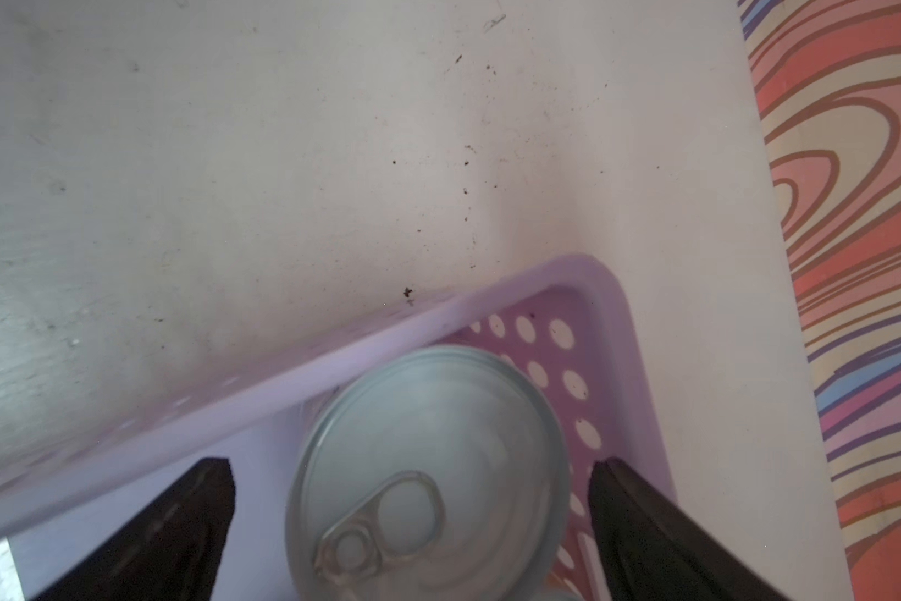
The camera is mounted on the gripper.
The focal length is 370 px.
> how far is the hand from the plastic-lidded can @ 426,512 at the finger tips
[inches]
That's about 0.4 inches.
